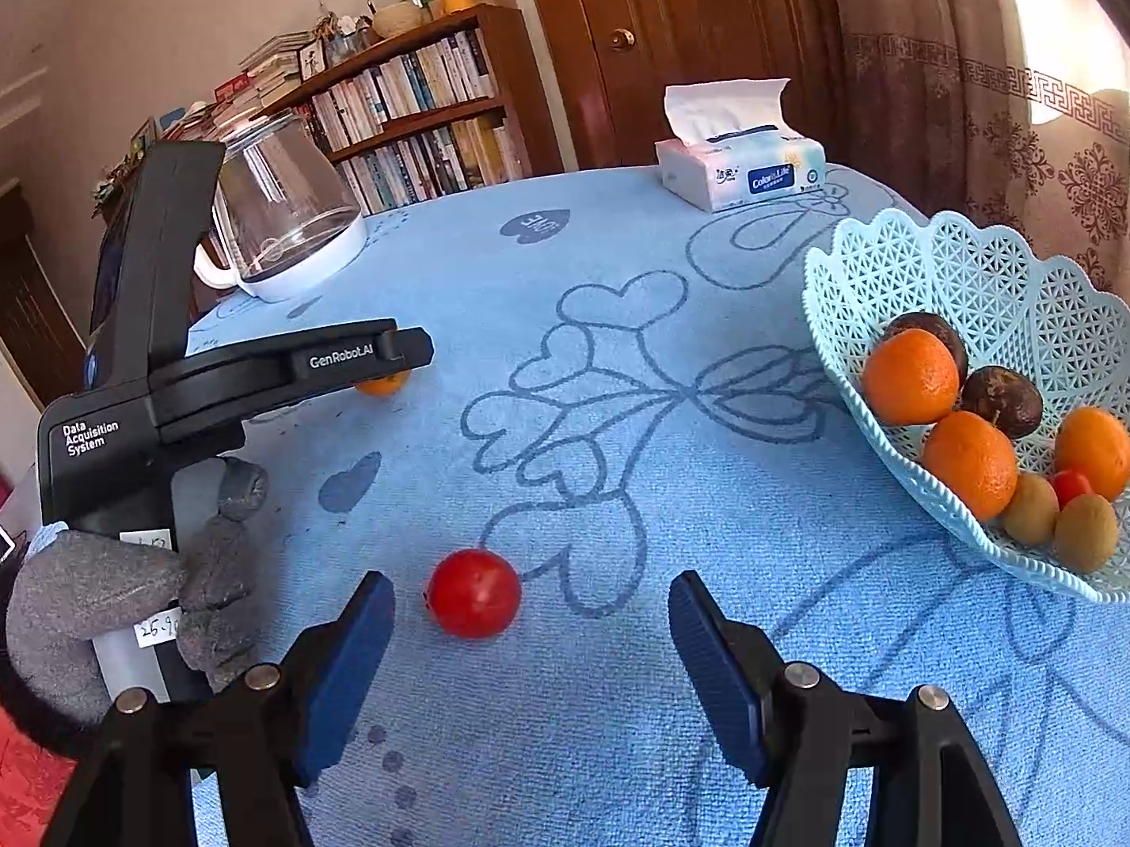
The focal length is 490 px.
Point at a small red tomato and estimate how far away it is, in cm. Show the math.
Position in the image: (473, 592)
Edge pixels: (432, 573), (514, 614)
Size in the image = sqrt((514 - 432)**2 + (614 - 573)**2) = 92 px
Real size ~ 2.8 cm
Distance = focal length * real size / size in the image = 490 * 2.8 / 92 = 14.9 cm
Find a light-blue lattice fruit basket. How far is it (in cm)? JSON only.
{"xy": [917, 260], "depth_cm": 17.4}
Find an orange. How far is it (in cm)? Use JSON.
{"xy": [908, 374], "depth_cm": 12.7}
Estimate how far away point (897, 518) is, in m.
0.135
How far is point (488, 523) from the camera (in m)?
0.184
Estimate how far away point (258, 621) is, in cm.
17.7
